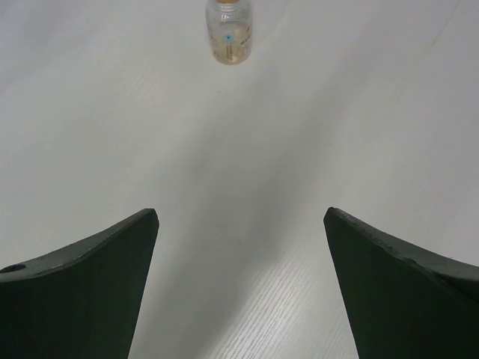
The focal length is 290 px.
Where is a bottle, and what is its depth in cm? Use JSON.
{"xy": [228, 16], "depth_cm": 29.2}
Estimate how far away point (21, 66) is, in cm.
36.6
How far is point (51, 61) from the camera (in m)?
0.367
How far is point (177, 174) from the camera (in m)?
0.337
